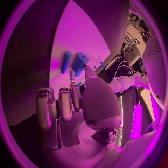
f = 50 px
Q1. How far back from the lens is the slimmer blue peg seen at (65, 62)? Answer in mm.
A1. 95mm

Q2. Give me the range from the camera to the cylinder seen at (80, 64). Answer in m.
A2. 0.122m

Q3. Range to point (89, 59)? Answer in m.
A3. 0.152m

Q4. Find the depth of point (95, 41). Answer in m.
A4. 0.120m

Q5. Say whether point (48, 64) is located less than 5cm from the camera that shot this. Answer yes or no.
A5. No

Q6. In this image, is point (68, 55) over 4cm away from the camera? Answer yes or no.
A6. Yes

